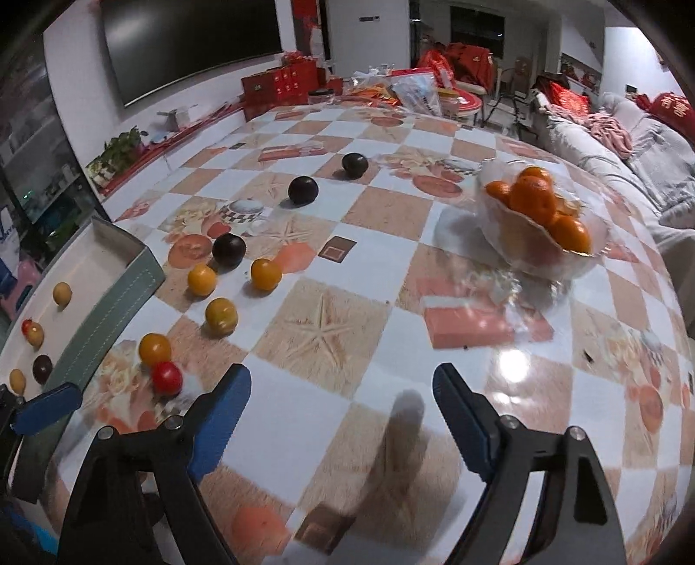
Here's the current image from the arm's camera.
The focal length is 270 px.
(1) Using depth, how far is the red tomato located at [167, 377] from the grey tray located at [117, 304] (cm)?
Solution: 8.4 centimetres
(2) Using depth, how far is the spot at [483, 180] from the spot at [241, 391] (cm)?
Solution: 21.5 centimetres
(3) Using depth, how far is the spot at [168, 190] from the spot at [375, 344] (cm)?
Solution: 34.4 centimetres
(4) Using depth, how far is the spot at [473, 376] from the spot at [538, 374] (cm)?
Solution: 4.6 centimetres
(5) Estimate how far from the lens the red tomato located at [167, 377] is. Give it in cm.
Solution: 12.2 centimetres
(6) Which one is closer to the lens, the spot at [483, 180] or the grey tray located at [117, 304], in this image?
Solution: the grey tray located at [117, 304]
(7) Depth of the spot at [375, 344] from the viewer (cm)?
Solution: 14.5 centimetres
